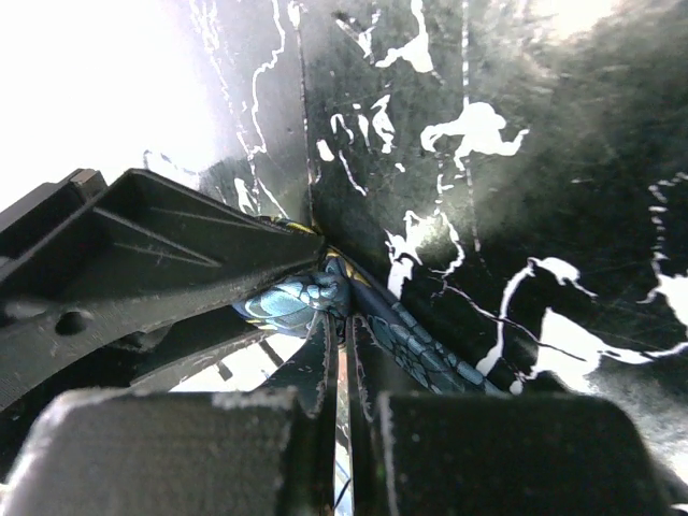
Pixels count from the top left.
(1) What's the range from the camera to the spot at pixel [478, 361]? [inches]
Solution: 4.6 inches
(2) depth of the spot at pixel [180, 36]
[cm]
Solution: 16.1 centimeters
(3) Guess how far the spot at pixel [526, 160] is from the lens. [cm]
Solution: 7.2 centimeters
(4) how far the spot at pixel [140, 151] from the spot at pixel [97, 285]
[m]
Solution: 0.274 meters
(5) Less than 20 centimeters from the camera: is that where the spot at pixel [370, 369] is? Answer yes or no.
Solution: Yes
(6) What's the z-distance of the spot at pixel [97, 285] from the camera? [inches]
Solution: 5.2 inches
